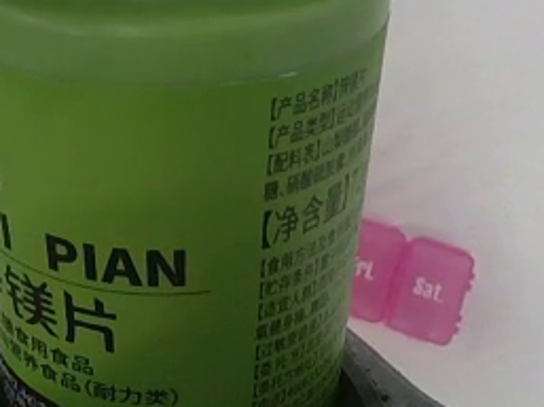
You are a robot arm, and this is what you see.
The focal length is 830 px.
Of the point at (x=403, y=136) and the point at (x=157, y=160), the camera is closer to the point at (x=157, y=160).
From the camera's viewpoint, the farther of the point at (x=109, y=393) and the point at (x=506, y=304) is the point at (x=506, y=304).
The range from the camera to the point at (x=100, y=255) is 0.082 meters.
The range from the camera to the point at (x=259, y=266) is 0.086 meters.
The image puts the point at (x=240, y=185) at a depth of 0.080 meters.
